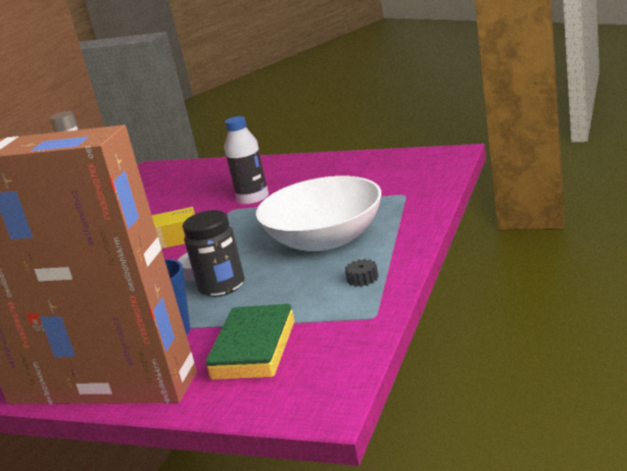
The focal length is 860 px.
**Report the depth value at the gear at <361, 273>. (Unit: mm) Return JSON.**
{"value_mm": 1020}

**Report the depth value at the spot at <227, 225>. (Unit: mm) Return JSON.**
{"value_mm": 1047}

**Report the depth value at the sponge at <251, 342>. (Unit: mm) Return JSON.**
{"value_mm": 911}

